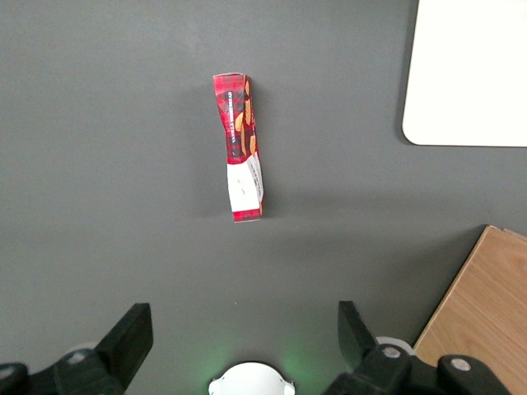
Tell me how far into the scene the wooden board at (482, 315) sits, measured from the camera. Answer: 0.529 m
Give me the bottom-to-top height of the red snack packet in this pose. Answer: 0.106 m
